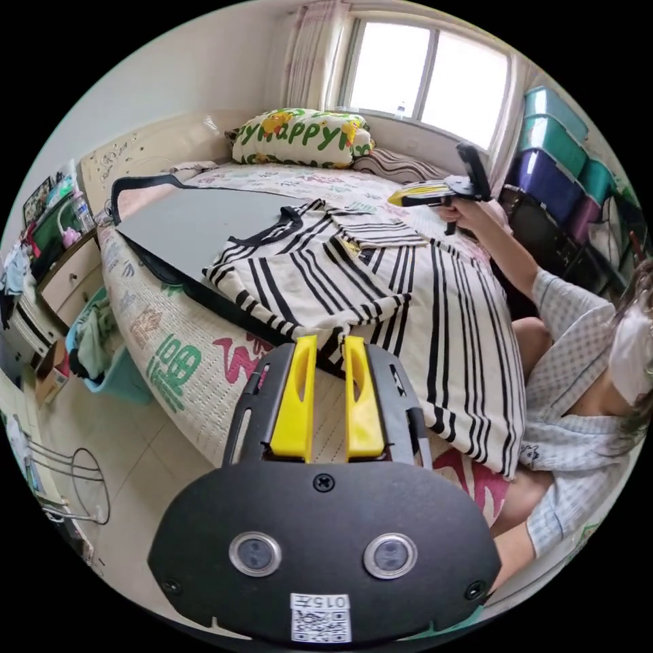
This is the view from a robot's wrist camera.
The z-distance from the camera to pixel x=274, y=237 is 0.35m.
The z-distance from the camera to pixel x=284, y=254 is 0.34m.
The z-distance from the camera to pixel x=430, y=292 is 0.32m.
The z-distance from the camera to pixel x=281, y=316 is 0.24m.
